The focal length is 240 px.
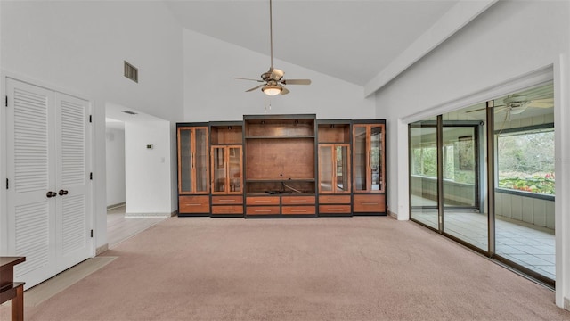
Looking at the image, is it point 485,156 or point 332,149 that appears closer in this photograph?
point 485,156

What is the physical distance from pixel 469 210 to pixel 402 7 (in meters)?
3.22

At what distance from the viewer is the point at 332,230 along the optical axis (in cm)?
455

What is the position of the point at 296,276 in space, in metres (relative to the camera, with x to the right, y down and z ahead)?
(0.13, 1.35, 2.74)

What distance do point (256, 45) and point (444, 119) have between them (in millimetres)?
4635

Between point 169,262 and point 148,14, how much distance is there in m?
4.69

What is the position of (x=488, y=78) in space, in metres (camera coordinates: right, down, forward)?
(2.49, -1.01, 2.89)

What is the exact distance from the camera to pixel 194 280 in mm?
2693

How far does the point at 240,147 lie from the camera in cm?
567

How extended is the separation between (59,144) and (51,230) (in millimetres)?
1020

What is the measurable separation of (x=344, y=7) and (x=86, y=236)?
5101 millimetres

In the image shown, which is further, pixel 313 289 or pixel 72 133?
pixel 72 133

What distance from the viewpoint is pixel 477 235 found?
351 centimetres

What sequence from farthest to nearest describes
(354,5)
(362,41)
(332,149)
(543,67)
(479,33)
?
(332,149)
(362,41)
(354,5)
(479,33)
(543,67)

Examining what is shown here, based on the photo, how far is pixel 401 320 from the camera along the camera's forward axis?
199 centimetres

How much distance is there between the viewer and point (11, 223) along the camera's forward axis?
239cm

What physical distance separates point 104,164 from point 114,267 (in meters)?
1.53

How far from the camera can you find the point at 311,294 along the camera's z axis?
2.37 metres

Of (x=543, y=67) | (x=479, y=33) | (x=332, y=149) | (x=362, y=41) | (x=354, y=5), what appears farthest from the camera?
(x=332, y=149)

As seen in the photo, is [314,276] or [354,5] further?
[354,5]

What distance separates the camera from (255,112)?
21.1ft

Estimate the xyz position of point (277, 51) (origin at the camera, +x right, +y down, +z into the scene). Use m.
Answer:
(-0.19, -2.75, 5.95)

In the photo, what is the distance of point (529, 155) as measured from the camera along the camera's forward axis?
9.08ft
